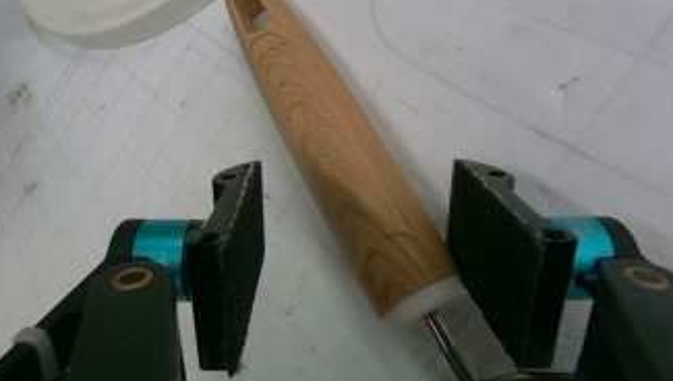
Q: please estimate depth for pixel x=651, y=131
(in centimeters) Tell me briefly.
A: Close to 10.1 cm.
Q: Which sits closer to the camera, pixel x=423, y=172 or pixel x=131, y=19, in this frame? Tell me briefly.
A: The closer one is pixel x=423, y=172.
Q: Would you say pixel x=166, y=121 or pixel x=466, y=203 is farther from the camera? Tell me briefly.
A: The farther one is pixel x=166, y=121.
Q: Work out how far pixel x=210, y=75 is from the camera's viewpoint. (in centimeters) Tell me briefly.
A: 16.2 cm.
